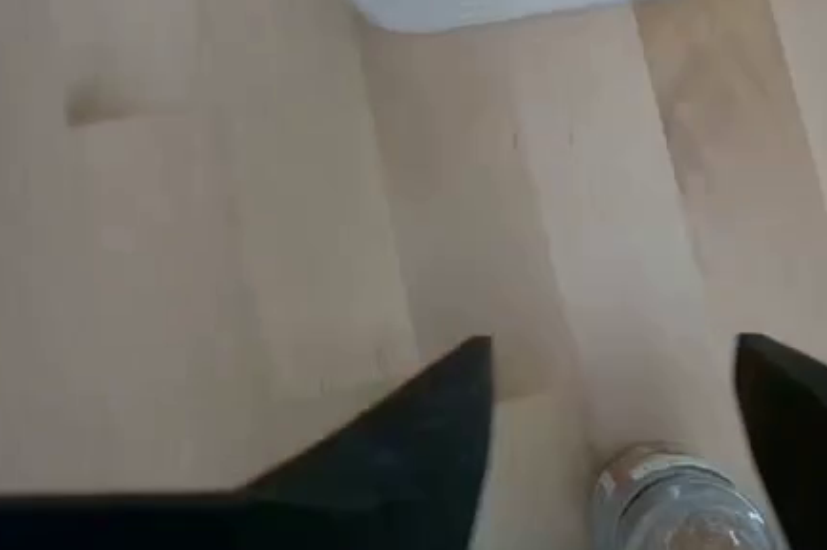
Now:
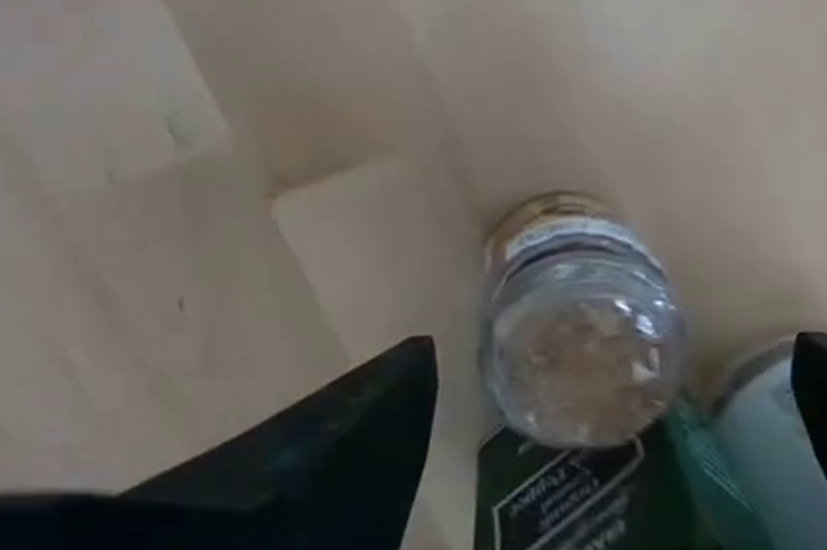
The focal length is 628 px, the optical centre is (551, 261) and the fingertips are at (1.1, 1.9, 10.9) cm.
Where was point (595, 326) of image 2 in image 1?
[708, 535]
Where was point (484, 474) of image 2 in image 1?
out of view
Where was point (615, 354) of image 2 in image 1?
out of view
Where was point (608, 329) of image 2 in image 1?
[719, 537]
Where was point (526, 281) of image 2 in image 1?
[648, 502]
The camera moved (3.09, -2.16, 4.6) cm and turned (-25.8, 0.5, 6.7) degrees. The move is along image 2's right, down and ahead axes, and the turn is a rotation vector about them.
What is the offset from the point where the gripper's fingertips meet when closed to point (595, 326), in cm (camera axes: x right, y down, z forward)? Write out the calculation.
In image 1: (708, 535)
Lens distortion: small
With the camera's turn undone = (708, 535) rotated by (25.8, -0.5, -6.7) degrees = (703, 219)
Disparity in x = 703 − 595 = 108 px
Pixels from centre = 703 − 551 = 152 px
Depth = (focal length × move right − pixels from centre × move ahead) / disparity = (628 × 3.09 − 152 × 4.6) / 108 = (1940.52 − 699.2) / 108 = 1241.32 / 108 = 11.5 cm
Right of the camera = (x − centre x) × depth / focal length = (595 − 551) × 11.5 / 628 = 0.8 cm
Down from the camera = (y − centre y) × depth / focal length = (326 − 261) × 11.5 / 628 = 1.2 cm
Offset = (right, down, depth) − fingertips = (0.8, 1.2, 11.5) − (1.1, 1.9, 10.9) = (-0.3, -0.7, 0.6) cm
Between the fingers? maybe
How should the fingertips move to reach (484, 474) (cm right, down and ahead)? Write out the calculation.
In image 1: out of view, so can't triangulate
Depth ≈ 16.4 cm
Right of the camera = (x − centre x) × depth / focal length = (484 − 551) × 16.4 / 628 = -1.7 cm
Down from the camera = (y − centre y) × depth / focal length = (474 − 261) × 16.4 / 628 = 5.6 cm
Offset = (right, down, depth) − fingertips = (-1.7, 5.6, 16.4) − (1.1, 1.9, 10.9) = (-2.8, 3.7, 5.5) cm
Between the fingers? no
